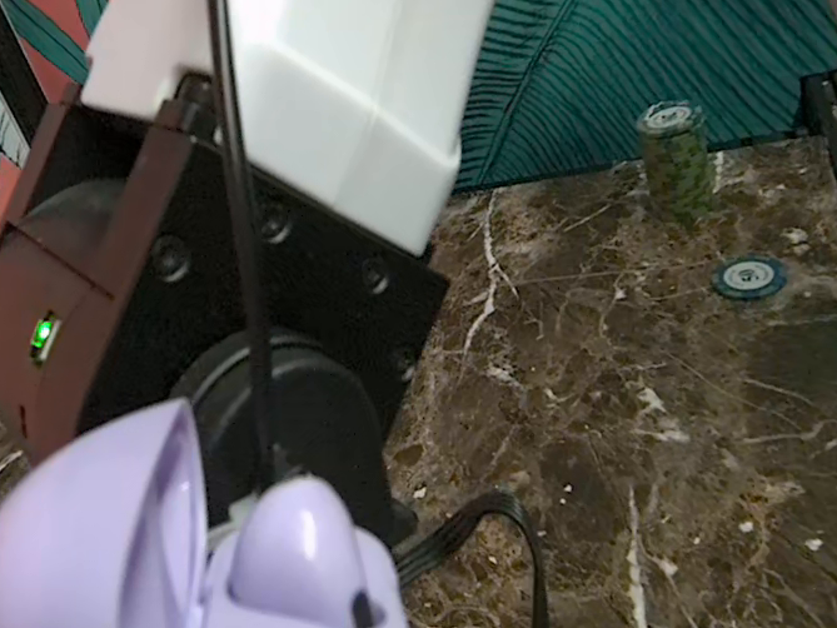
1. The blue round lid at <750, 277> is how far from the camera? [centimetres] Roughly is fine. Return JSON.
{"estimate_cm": 51}
